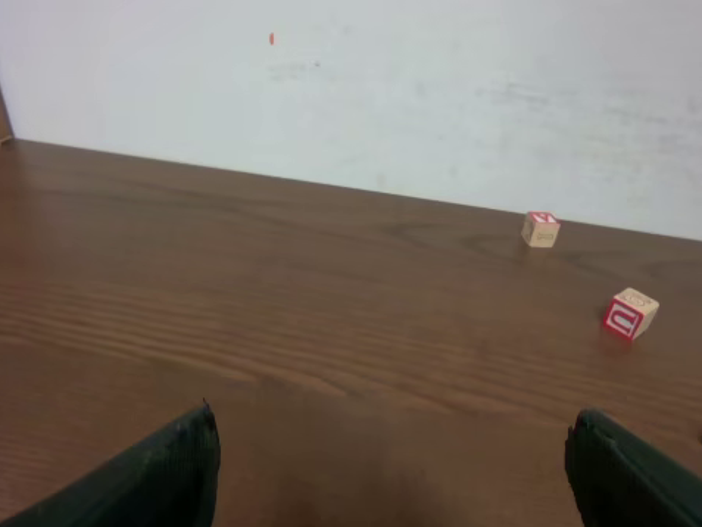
As the crow flies, the surface at column 564, row 339 to the surface at column 30, row 327 is 0.412 metres.
From the camera's viewpoint, the closer of the surface at column 558, row 412 and the surface at column 564, row 339 is the surface at column 558, row 412.
The surface at column 532, row 312 is at a depth of 0.417 metres.
The distance from the surface at column 131, row 387 to the surface at column 267, row 227 is 0.239 metres.
The surface at column 267, row 227 is more remote from the camera than the surface at column 206, row 365 by 0.180 metres.
The surface at column 131, row 387 is at a depth of 0.321 metres.
From where the picture was taken, the surface at column 30, row 327 is about 0.366 metres away.
